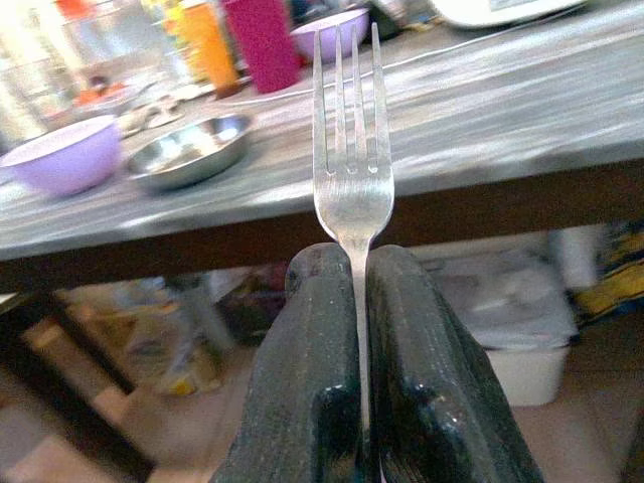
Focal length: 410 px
Q1. Is it the case that the spot at pixel (148,69) is closer to the camera than the spot at pixel (430,297)?
A1. No

Q2. Depth estimate for the spot at pixel (377,218), please. Report lengths in m.
A2. 0.114m

Q3. Check: the spot at pixel (211,309) nearer than 0.5m to camera?
A3. No

Q4. how far the spot at pixel (211,309) from the spot at pixel (377,218)
Report lengths in m.
A4. 1.050m

Q5. Compare the spot at pixel (196,202) with the spot at pixel (441,169): which one is closer to the camera?
A5. The spot at pixel (441,169)

Q6. How far from the camera would you say the spot at pixel (126,19) is? Report lengths in m.
A6. 0.901m

Q7. How much distance lies between the spot at pixel (148,69) and the spot at pixel (196,202), point to point? Report lengths in m.
A7. 0.683m

